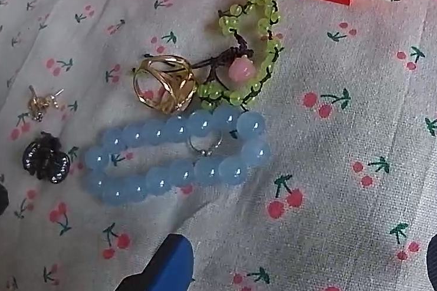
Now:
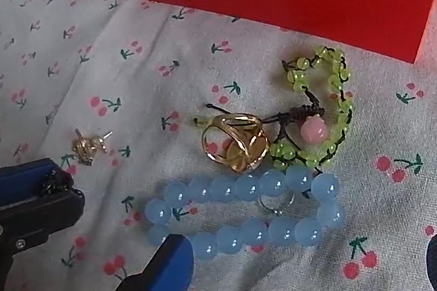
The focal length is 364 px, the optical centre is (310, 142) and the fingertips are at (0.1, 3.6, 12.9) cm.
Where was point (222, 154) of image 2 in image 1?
[157, 100]
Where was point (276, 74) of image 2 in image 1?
[211, 22]
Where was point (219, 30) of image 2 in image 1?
out of view
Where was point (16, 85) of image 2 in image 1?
out of view
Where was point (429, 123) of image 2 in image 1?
[359, 59]
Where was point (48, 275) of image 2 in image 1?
[4, 229]
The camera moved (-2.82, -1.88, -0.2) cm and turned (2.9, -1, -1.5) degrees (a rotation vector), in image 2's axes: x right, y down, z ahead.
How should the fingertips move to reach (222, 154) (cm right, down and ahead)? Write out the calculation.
Match in image 1: (157, 100)
Lens distortion: too large to triangulate
Depth: about 16.0 cm
Right of the camera = (x - centre x) * depth / focal length = (222 - 310) * 16.0 / 364 = -3.9 cm
Down from the camera = (y - centre y) * depth / focal length = (154 - 142) * 16.0 / 364 = 0.5 cm
From the fingertips = (right, down, depth) - fingertips = (-3.9, 0.5, 16.0) - (0.1, 3.6, 12.9) = (-4.0, -3.1, 3.1) cm
Would closing now pinch that exact spot? no
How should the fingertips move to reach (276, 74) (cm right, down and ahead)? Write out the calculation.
Match in image 1: (211, 22)
Lens distortion: too large to triangulate
Depth: about 17.4 cm
Right of the camera = (x - centre x) * depth / focal length = (276 - 310) * 17.4 / 364 = -1.6 cm
Down from the camera = (y - centre y) * depth / focal length = (74 - 142) * 17.4 / 364 = -3.3 cm
From the fingertips = (right, down, depth) - fingertips = (-1.6, -3.3, 17.4) - (0.1, 3.6, 12.9) = (-1.7, -6.9, 4.5) cm
Would closing now pinch that exact spot? no
